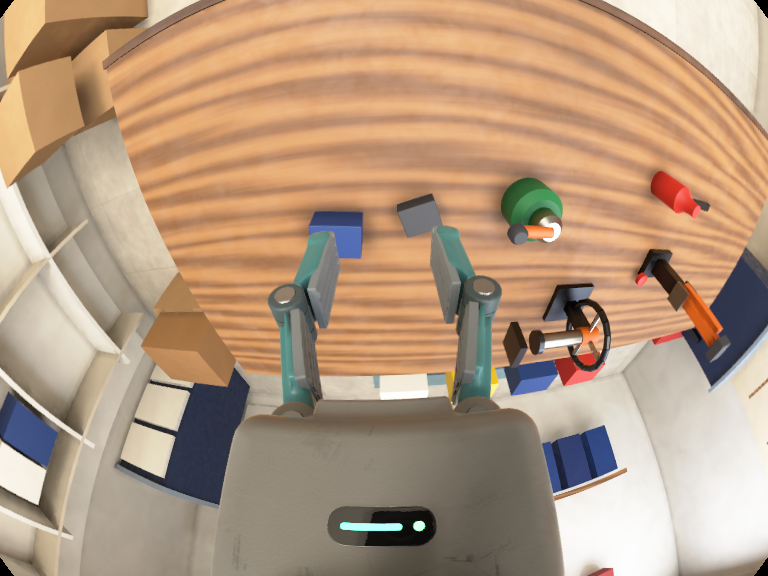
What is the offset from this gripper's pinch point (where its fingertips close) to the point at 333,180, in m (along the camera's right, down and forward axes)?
(-0.078, -0.153, 0.272)

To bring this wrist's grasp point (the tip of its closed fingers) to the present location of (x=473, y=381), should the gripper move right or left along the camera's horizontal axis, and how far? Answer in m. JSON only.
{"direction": "right", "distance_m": 0.027}

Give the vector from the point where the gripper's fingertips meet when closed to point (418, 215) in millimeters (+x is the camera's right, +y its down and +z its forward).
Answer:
(52, -98, 282)

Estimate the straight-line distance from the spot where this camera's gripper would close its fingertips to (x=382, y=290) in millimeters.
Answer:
426

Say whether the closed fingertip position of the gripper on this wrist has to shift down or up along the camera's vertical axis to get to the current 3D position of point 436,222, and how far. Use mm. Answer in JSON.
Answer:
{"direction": "up", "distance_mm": 89}

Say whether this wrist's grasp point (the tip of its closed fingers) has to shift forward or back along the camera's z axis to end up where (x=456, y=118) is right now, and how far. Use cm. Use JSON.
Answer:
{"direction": "forward", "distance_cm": 20.5}

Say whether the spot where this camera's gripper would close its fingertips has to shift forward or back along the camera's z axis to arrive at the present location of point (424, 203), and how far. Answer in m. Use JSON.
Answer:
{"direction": "forward", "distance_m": 0.269}

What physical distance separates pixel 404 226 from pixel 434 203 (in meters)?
0.059

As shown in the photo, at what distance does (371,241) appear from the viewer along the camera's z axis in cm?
48.4

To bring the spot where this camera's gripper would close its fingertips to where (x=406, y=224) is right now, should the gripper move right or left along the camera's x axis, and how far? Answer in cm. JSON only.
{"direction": "right", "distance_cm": 3.5}

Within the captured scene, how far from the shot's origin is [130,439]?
130.6 cm

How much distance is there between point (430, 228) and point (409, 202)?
0.172 ft

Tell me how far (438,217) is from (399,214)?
6.0 cm

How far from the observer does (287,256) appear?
50.3 centimetres

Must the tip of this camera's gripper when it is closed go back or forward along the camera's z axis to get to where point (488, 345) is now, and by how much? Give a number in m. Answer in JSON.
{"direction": "back", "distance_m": 0.046}

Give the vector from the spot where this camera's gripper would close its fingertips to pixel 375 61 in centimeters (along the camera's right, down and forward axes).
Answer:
(-1.1, -28.5, 15.2)

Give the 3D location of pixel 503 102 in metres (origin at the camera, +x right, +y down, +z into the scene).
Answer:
(0.171, -0.265, 0.319)

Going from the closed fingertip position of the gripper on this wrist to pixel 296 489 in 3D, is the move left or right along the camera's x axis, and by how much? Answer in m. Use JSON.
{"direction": "left", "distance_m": 0.017}

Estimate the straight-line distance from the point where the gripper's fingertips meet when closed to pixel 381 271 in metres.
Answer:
0.394

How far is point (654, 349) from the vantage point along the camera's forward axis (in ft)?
7.165
